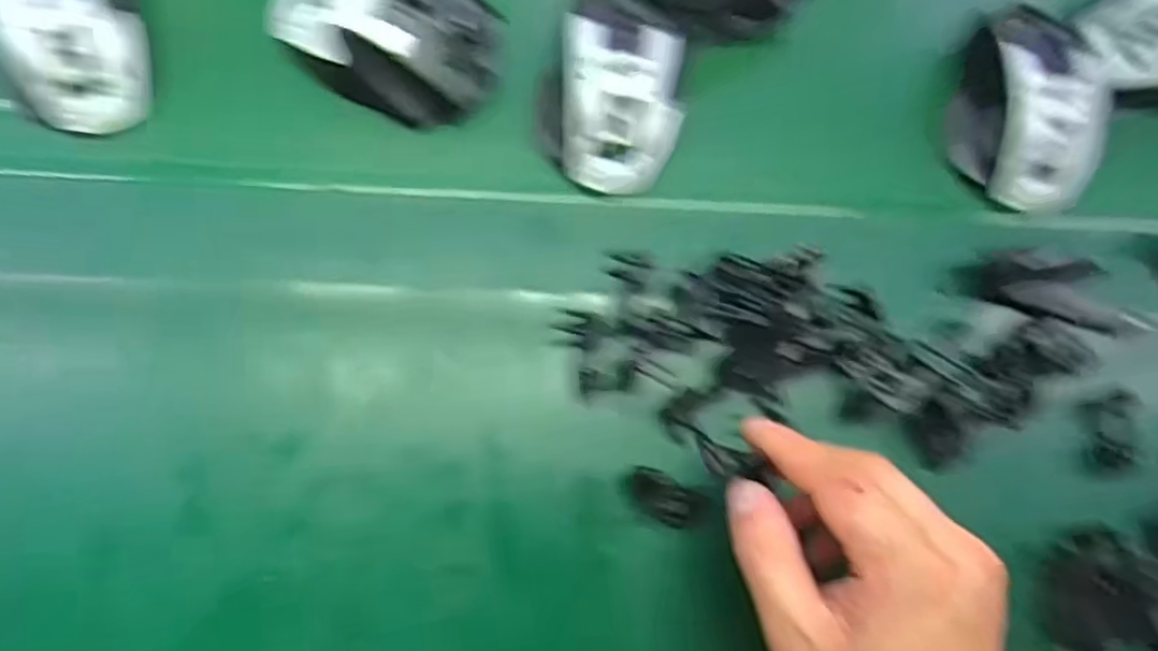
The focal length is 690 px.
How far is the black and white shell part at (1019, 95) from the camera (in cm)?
38.3
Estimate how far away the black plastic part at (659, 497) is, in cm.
34.3
